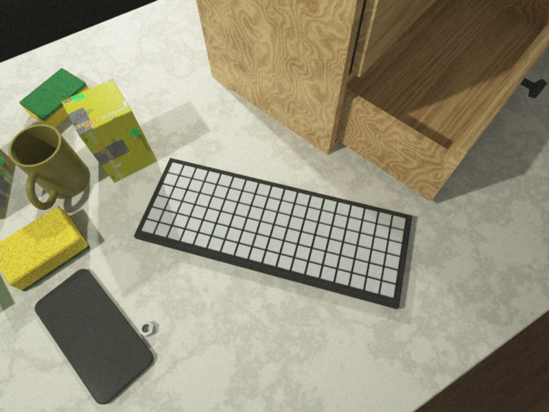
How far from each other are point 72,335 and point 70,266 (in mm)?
95

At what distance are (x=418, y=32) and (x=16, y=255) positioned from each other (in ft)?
2.327

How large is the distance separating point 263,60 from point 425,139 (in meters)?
0.237

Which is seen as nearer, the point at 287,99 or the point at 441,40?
the point at 287,99

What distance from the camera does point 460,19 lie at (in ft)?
2.343

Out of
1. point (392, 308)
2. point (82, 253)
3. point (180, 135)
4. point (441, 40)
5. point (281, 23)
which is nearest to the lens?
point (281, 23)

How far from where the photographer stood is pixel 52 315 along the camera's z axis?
0.505 metres

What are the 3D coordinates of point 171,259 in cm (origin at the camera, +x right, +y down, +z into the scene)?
(-13.9, 7.2, 54.3)

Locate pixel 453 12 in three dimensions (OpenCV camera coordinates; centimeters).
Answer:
(32.1, -34.5, 72.2)

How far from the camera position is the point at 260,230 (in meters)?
0.542

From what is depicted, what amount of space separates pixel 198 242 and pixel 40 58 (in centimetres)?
47.0

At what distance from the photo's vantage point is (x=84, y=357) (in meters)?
0.482

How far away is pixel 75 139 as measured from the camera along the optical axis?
24.90 inches

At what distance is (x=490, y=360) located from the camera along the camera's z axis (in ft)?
3.622

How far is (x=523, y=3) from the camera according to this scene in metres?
0.690

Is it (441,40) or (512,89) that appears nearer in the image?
(512,89)

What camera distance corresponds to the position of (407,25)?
50.3cm
